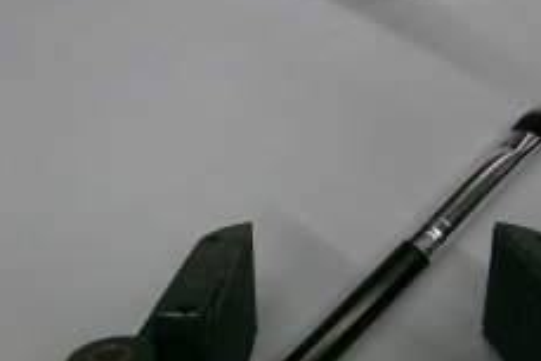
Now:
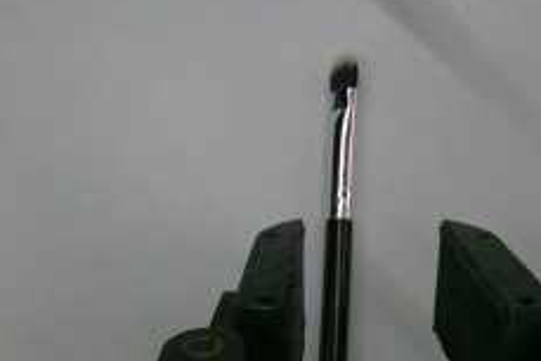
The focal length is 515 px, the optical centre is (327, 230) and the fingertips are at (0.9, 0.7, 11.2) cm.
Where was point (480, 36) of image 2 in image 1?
[483, 30]
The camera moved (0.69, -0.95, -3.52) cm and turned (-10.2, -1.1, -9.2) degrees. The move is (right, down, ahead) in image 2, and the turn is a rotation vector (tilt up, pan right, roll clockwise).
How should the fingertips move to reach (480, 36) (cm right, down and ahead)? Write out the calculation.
In image 1: (483, 30)
Lens distortion: small
Without the rotation = (483, 30) rotated by (10.2, 1.1, 9.2) degrees = (549, -54)
Shift in y = -54 - 36 = -90 px
Pixels from centre = -54 - 230 = -284 px
Depth = (focal length · move down - pixels from centre · move ahead) / shift = (515 · (-0.95) - (-284) · (-3.52)) / (-90) = (-489.25 - 999.68) / (-90) = -1488.93 / (-90) = 16.5 cm
Right of the camera = (x - centre x) · depth / focal length = (480 - 327) · 16.5 / 515 = 4.9 cm
Down from the camera = (y - centre y) · depth / focal length = (36 - 230) · 16.5 / 515 = -6.2 cm
Offset = (right, down, depth) - fingertips = (4.9, -6.2, 16.5) - (0.9, 0.7, 11.2) = (4.0, -6.9, 5.3) cm
Between the fingers? no
